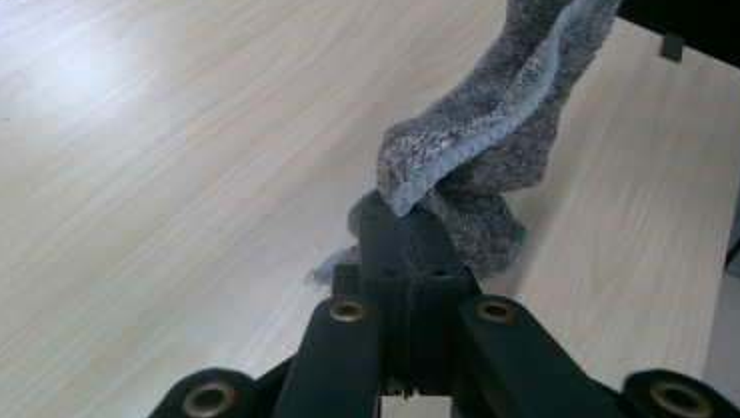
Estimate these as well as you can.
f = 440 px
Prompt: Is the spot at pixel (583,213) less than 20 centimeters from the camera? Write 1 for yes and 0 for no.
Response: 0

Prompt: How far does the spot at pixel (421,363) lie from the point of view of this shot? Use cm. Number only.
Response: 7.7

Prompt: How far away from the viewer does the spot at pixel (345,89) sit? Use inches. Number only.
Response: 14.1

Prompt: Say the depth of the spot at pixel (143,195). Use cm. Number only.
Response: 27.9

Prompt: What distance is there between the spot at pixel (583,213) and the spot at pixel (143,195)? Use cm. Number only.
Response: 30.7

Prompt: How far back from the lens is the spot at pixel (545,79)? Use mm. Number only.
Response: 106

